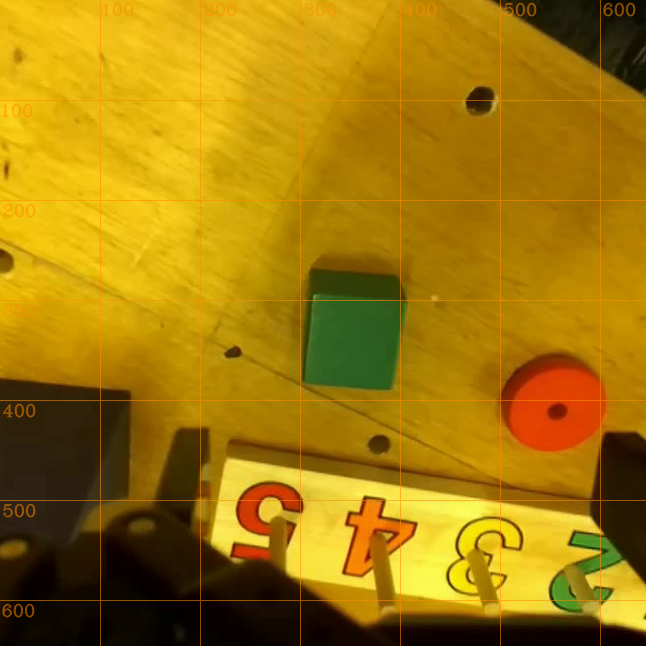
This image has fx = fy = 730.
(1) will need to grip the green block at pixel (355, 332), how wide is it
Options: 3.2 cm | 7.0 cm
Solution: 3.2 cm
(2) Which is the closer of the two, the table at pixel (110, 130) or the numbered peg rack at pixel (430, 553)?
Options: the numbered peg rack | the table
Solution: the table
